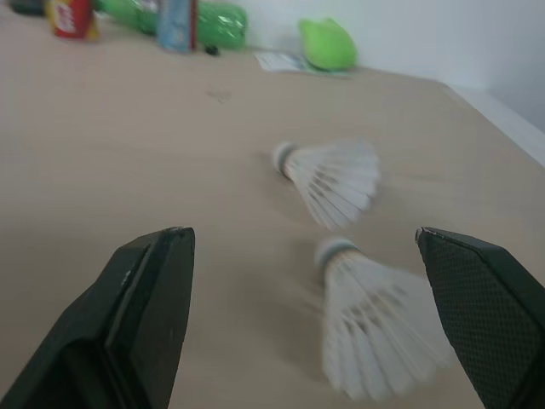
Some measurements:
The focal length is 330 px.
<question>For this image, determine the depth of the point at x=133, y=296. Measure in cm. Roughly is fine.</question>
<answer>6</answer>
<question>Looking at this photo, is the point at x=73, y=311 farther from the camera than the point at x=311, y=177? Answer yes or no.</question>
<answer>No.</answer>
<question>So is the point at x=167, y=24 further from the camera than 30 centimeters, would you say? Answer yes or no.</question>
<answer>Yes.</answer>
